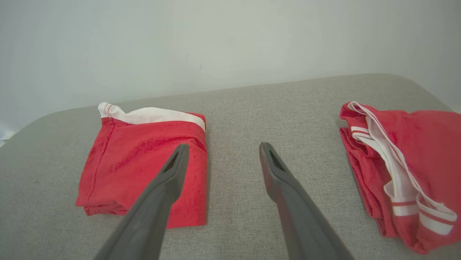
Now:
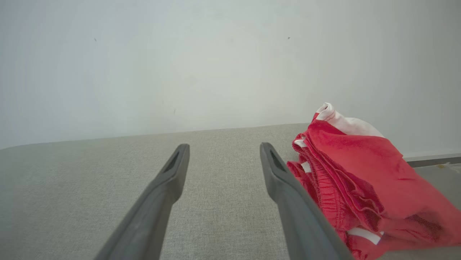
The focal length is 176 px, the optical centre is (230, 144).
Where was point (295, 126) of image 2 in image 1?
[345, 79]
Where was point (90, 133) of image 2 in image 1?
[119, 95]
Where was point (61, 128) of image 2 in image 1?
[90, 91]
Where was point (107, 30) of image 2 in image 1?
out of view
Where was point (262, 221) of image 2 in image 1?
[314, 196]
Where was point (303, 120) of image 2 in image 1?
[350, 69]
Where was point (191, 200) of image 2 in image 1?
[234, 171]
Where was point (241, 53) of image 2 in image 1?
out of view
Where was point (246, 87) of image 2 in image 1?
[284, 31]
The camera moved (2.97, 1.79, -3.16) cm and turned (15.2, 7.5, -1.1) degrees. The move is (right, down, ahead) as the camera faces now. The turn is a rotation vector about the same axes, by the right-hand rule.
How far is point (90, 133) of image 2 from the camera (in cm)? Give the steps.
Same point in image 1: (119, 95)
Lens distortion: small
With the camera's turn undone = (119, 95) rotated by (-15.2, -7.5, 1.1) degrees = (90, 138)
Shift in y = 138 - 133 = 5 px, too small to triangulate
Depth ≈ 65.5 cm
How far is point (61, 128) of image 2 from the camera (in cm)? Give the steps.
Same point in image 1: (90, 91)
Lens distortion: too large to triangulate
Depth ≈ 64.0 cm
